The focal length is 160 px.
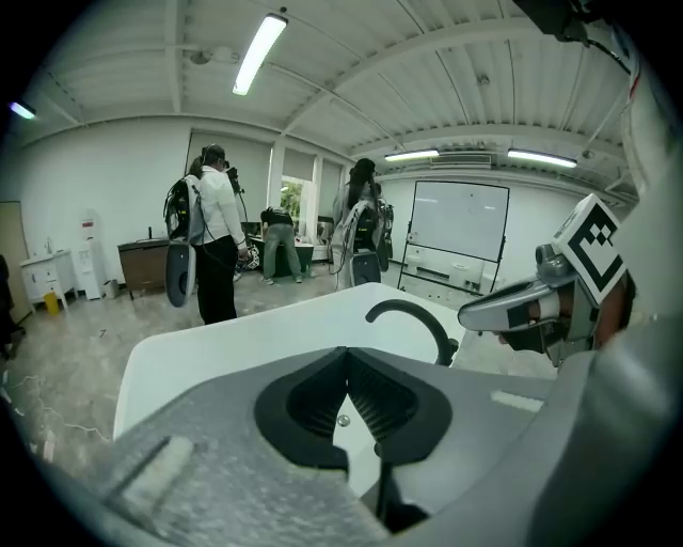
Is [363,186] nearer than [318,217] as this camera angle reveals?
Yes

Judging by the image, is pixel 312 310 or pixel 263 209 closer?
pixel 312 310

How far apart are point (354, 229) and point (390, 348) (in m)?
0.923

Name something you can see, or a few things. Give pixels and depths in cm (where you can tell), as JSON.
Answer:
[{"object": "ceiling tube light", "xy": [261, 48]}, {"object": "whiteboard", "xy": [458, 230], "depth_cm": 171.7}]

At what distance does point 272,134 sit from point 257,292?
112.85 inches

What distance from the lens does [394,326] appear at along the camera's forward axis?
3.532 feet

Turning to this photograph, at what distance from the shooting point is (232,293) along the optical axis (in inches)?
45.14

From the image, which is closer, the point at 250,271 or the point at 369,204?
the point at 369,204

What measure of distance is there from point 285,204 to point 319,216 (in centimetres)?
85.2

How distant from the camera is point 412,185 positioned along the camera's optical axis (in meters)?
3.696

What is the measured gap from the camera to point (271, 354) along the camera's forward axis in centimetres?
70.5

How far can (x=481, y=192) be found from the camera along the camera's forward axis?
145.1 centimetres

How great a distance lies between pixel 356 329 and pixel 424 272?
10.857 ft

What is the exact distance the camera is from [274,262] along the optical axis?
7.547ft

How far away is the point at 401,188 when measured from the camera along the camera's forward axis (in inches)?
153.61

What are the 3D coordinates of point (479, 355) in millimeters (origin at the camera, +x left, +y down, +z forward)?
(-1293, 818, 1179)

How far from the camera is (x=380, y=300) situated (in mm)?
1176

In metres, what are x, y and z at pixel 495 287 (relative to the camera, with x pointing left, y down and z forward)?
(-2.737, 0.320, 2.300)
